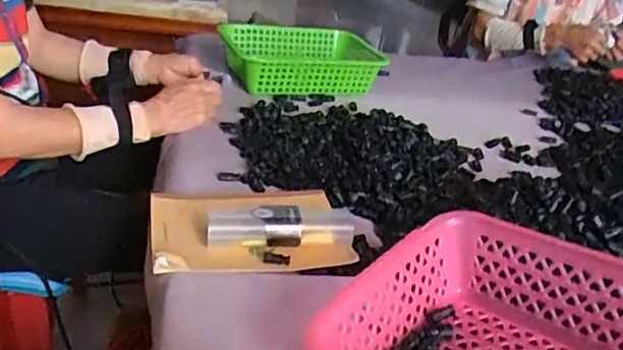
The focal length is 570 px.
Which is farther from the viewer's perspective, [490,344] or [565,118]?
[565,118]

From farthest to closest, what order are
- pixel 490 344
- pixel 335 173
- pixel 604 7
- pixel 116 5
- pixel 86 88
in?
pixel 116 5 > pixel 604 7 > pixel 86 88 > pixel 335 173 > pixel 490 344

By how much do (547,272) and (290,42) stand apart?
82.1cm

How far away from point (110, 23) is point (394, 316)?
5.063 ft

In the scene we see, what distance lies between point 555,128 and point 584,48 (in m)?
0.358

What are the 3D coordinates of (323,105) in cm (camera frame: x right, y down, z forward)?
(2.1, -12.6, 102.5)

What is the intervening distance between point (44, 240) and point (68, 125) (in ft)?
0.593

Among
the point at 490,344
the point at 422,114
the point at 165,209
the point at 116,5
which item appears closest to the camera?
the point at 490,344

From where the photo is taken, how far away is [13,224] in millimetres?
762

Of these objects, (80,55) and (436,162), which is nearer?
(436,162)

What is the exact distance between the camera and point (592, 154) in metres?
0.945

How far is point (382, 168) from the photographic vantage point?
75.6 cm

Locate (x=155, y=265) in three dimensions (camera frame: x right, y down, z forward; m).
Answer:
(-0.148, 0.085, 0.535)

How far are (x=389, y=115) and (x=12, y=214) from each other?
1.819 ft

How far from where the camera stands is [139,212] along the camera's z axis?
2.756 feet

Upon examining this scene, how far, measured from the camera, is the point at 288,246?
591 millimetres

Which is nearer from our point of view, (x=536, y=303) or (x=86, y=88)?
(x=536, y=303)

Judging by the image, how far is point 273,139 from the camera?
0.850 meters

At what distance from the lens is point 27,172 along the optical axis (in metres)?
0.765

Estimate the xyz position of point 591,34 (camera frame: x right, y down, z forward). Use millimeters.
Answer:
(651, -327, 1313)

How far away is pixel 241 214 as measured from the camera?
59.5 centimetres

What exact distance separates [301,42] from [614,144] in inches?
24.36

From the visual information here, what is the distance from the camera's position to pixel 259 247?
58.8 centimetres
